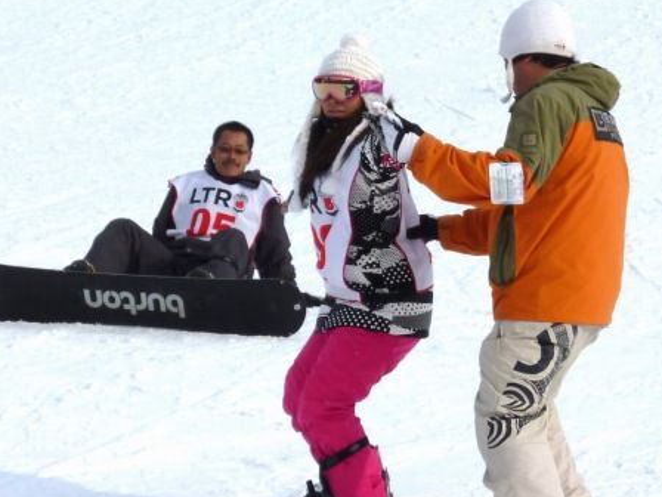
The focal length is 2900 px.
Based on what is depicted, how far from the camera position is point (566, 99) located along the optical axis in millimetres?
7754

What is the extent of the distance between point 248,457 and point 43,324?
3554mm

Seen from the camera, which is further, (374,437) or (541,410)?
(374,437)

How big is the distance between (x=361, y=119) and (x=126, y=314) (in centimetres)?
578

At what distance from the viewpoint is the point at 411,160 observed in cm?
784

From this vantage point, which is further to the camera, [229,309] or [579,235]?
[229,309]

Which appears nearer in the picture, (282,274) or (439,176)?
(439,176)

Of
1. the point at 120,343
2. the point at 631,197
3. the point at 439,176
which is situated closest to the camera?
the point at 439,176

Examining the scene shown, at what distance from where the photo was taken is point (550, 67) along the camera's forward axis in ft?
26.5

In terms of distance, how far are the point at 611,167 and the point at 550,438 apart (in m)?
1.13

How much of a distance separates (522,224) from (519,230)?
0.02m

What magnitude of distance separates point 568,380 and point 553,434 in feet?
13.1

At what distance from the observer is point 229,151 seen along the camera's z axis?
14442mm

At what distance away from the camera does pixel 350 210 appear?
843 centimetres

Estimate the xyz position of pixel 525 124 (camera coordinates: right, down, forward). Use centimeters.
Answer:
(51, -32, 759)

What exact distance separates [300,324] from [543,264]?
622 cm

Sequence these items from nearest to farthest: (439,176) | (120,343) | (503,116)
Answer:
(439,176) < (120,343) < (503,116)

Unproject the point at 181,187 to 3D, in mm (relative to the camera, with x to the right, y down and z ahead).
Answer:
(-756, -309, 14656)

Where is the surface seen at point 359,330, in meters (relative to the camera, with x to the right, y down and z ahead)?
(0.08, 0.24, 8.49)

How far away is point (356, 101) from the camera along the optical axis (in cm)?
833

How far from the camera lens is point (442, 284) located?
15950 mm

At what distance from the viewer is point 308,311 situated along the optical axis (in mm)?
15027

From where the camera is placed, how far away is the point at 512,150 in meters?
7.58
